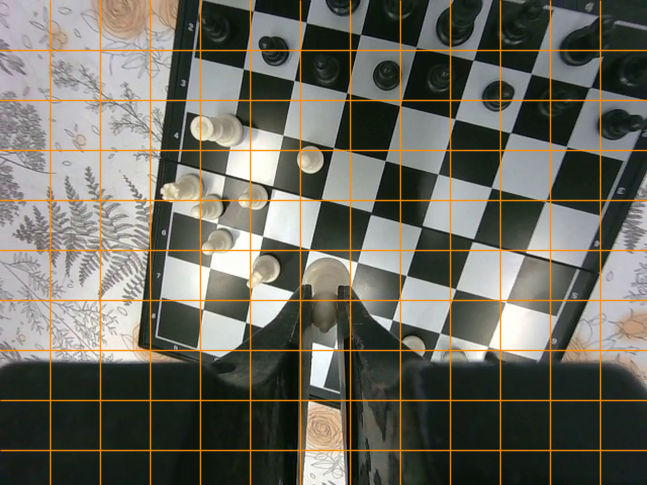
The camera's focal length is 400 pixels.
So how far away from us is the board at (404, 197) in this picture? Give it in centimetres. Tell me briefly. About 23.6 cm from the camera.
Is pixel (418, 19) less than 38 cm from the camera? yes
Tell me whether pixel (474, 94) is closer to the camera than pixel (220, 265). yes
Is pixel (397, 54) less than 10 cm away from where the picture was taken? no
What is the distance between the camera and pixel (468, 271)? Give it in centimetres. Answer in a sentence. I'd say 24.1 cm.
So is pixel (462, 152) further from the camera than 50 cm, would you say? no
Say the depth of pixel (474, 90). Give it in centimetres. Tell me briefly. Roughly 21.6 cm from the viewpoint.
